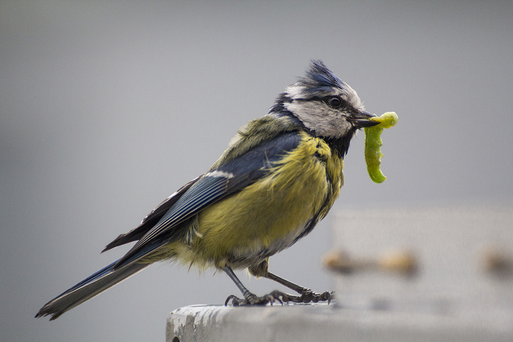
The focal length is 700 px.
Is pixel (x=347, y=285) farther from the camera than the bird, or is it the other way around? bird
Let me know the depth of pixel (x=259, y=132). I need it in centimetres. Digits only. 21.0
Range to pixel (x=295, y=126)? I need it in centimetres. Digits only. 20.6
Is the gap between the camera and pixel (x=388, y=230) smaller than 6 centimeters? No.
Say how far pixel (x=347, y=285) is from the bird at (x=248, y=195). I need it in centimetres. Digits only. 5.8
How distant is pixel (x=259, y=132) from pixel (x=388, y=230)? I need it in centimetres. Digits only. 8.5
